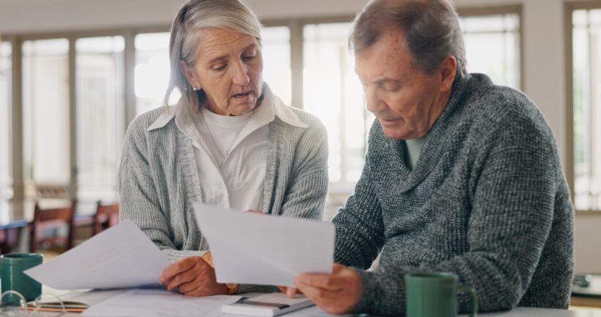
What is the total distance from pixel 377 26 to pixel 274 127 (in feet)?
1.97

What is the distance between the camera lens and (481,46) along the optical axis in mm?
6570

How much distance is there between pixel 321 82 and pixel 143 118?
5004mm

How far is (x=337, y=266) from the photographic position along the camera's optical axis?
4.56 feet

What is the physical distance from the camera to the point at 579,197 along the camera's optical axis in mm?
6388

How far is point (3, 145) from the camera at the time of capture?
799 centimetres

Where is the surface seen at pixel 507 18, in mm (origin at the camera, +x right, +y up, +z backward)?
(1741, 1177, -6475)

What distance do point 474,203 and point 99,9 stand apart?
6.62m

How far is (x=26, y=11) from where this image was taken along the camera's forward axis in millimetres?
7725

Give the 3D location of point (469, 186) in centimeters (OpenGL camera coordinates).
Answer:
(33, -5, -148)

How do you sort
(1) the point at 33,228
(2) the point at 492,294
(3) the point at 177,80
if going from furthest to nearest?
(1) the point at 33,228 → (3) the point at 177,80 → (2) the point at 492,294

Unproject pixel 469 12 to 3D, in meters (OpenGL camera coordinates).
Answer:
(1.43, 1.23, -6.51)

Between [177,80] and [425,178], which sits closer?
[425,178]

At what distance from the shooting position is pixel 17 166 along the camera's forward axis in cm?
784

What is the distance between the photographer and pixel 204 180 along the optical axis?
200 centimetres

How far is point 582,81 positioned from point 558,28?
0.50 metres

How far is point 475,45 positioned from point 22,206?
3934mm

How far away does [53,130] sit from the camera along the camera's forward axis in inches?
306

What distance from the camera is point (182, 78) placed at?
2.05 metres

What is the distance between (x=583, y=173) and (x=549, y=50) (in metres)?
1.06

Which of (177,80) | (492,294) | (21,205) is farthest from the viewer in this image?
(21,205)

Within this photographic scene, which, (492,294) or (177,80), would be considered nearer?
(492,294)

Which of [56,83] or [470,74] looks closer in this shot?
[470,74]
